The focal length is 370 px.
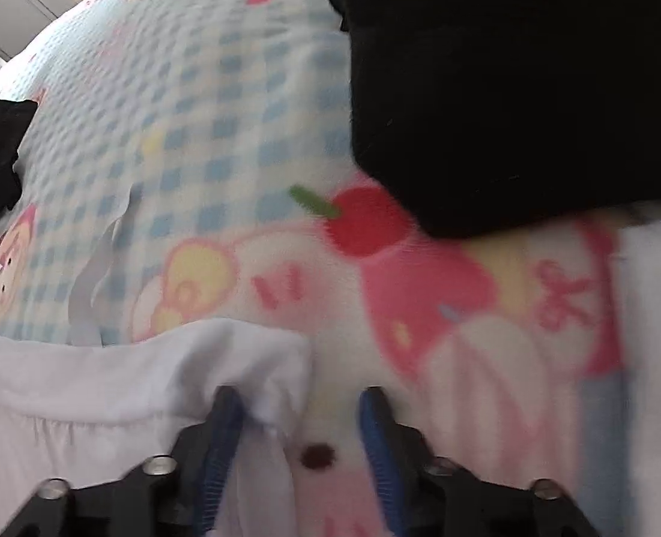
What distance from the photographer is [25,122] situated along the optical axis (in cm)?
37.4

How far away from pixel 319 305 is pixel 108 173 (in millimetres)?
171

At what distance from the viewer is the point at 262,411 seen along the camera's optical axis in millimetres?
110

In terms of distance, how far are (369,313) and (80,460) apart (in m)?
0.141

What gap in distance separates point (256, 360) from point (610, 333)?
0.365 feet

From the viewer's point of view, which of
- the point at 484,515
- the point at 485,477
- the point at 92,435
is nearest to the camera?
the point at 484,515

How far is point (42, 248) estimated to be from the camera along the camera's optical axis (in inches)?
8.09

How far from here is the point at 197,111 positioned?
0.600 feet

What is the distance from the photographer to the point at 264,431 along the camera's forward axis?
110 millimetres

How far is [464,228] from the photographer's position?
11.2 cm

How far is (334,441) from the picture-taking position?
0.338 feet

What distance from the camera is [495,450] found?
0.281 ft

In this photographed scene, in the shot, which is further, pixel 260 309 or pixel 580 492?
pixel 260 309

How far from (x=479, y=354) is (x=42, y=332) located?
0.226 meters

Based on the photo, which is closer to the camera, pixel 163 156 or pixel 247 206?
pixel 247 206

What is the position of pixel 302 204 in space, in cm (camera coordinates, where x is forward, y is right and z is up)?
(13.9, -1.0, 2.4)

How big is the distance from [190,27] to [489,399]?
0.325 meters

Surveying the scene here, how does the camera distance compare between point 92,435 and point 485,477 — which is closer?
point 485,477

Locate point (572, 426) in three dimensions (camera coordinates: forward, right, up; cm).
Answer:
(8.0, 6.9, -4.1)

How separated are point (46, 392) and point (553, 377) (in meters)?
0.214

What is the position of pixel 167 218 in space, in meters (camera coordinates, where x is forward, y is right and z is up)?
(0.159, -0.075, 0.025)

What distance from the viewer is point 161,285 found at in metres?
0.145

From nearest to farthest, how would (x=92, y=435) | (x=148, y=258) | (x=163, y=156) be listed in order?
1. (x=92, y=435)
2. (x=148, y=258)
3. (x=163, y=156)
